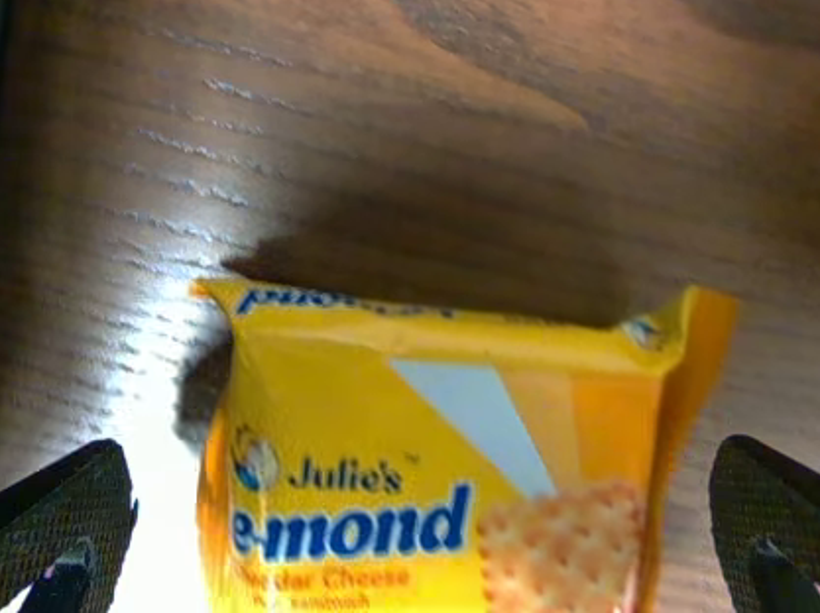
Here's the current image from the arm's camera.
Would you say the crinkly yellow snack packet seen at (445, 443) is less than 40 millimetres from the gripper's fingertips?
Yep.
